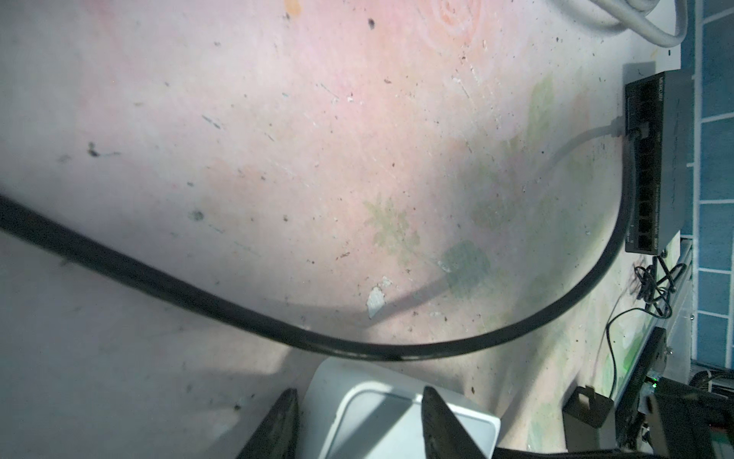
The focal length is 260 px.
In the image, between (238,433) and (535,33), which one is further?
(535,33)

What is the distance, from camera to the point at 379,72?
106 mm

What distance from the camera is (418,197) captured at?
122mm

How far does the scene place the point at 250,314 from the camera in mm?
88

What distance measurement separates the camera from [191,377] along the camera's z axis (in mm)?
80

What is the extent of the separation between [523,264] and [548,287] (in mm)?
45

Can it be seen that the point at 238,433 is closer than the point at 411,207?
Yes

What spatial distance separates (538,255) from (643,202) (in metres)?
0.18

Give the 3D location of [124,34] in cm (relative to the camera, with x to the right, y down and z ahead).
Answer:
(-6.0, -5.2, 6.7)

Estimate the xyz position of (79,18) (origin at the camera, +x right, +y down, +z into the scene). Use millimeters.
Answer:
(-67, -53, 62)

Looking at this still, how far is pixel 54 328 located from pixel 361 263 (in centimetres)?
9.1

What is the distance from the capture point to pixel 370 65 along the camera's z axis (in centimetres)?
10.4

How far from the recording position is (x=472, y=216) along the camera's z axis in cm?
14.4

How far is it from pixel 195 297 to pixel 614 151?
35.2 cm

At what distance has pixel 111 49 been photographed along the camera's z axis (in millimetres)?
66

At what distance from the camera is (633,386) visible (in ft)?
1.08

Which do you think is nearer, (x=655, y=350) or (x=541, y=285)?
(x=541, y=285)
